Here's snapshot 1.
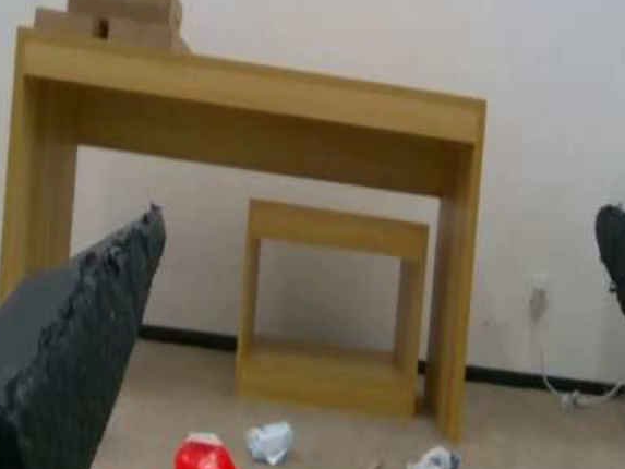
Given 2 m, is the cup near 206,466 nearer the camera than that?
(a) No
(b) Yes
(b)
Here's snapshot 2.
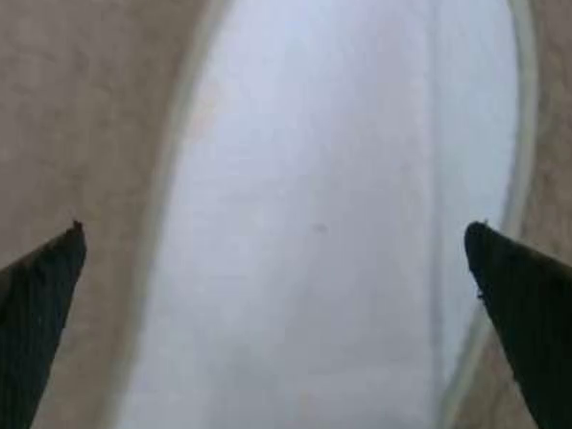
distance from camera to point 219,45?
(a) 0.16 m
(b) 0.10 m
(a)
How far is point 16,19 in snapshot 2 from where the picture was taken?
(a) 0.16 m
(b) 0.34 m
(a)
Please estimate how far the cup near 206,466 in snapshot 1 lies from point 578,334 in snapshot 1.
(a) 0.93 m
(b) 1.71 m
(b)
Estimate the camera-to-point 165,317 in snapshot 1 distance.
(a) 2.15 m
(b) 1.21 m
(a)
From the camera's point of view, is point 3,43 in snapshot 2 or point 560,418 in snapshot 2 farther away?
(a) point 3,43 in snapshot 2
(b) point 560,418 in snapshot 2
(a)
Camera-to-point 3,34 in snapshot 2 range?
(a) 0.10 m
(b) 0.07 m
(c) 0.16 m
(c)
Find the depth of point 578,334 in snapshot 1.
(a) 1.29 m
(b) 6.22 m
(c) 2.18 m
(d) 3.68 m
(c)
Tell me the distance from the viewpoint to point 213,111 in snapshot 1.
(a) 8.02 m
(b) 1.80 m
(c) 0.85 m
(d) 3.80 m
(b)
